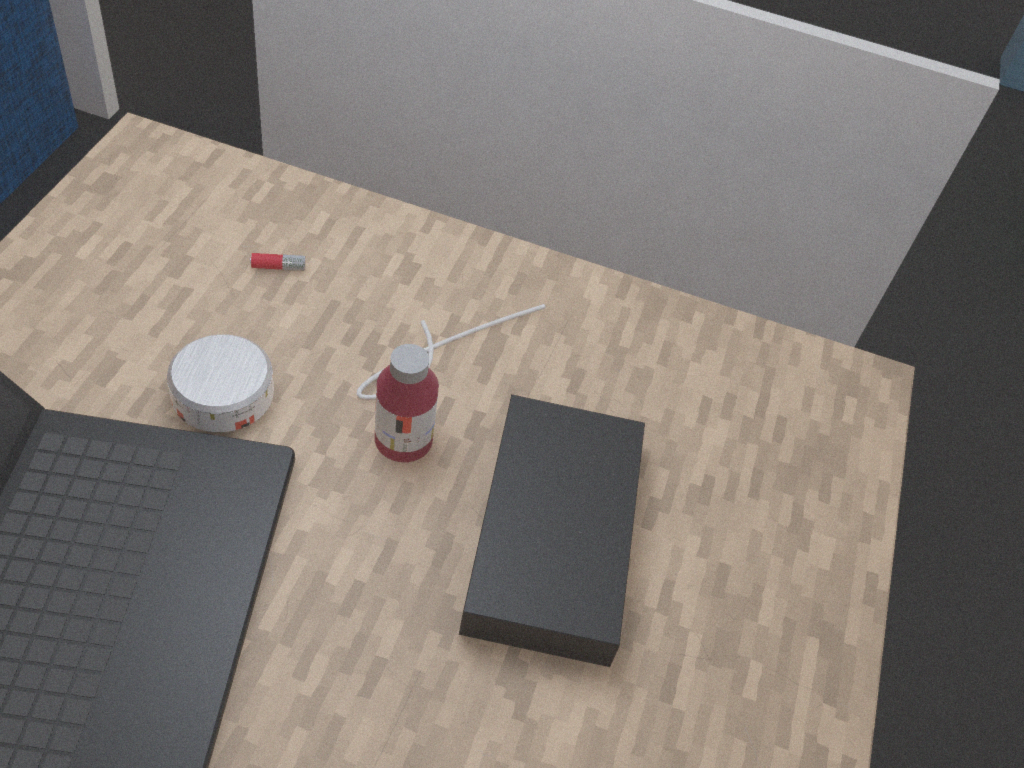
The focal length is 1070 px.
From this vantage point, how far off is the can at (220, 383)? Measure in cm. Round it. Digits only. 88
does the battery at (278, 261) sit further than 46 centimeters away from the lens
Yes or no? yes
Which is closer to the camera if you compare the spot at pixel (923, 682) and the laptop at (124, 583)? laptop at (124, 583)
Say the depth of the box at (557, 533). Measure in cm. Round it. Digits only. 83
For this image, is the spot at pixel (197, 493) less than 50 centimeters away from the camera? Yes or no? no
